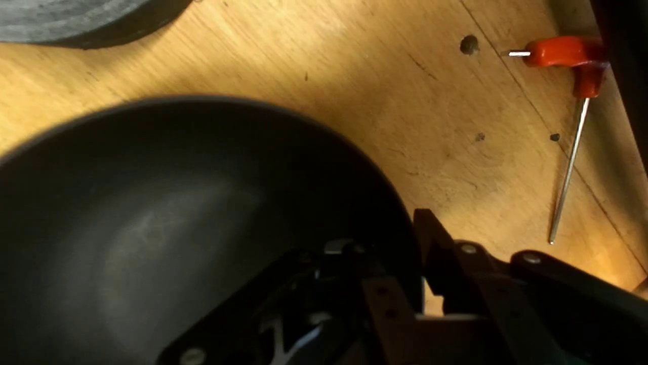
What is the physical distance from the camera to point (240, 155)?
165mm

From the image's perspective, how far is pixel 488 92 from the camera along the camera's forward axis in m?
0.197

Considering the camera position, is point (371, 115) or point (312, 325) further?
point (371, 115)

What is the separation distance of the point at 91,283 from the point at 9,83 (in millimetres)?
93

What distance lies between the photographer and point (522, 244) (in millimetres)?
233

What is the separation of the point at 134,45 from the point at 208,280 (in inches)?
4.58

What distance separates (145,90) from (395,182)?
13.1cm

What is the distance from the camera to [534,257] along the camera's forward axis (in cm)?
12.1

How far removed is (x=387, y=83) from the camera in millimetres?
186

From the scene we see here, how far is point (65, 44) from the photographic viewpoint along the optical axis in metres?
0.127

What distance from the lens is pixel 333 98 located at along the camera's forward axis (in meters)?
0.183

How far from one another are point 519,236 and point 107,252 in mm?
229

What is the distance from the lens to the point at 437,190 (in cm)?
21.0

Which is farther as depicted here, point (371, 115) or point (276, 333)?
point (371, 115)

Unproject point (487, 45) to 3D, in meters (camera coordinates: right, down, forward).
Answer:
(0.082, -0.071, 0.189)

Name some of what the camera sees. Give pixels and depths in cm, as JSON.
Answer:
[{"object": "black bowl", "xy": [151, 202], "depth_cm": 17.2}, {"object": "red-handled hex key", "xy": [566, 53], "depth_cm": 18.5}]

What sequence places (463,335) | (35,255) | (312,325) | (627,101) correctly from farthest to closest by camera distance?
(627,101)
(35,255)
(312,325)
(463,335)

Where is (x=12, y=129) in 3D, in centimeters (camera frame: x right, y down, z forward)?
(-13.5, -2.4, 16.1)
